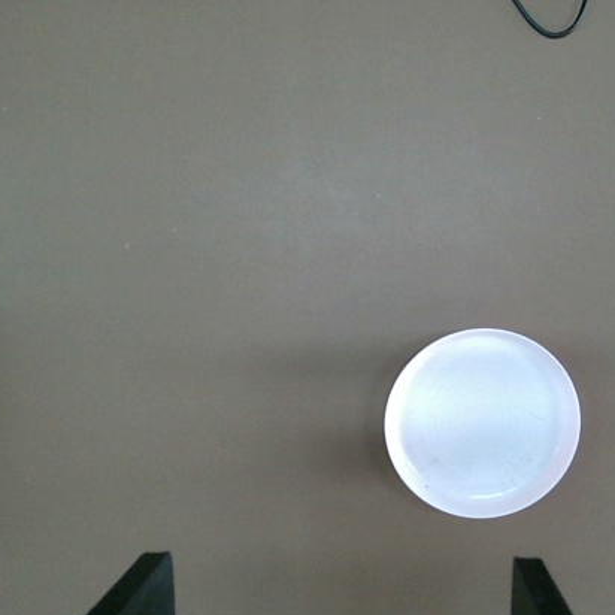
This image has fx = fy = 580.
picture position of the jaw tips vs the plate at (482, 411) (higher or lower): lower
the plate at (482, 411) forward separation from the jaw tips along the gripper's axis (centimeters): 39.7
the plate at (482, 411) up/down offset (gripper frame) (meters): down 0.036
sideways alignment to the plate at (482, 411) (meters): right 0.109
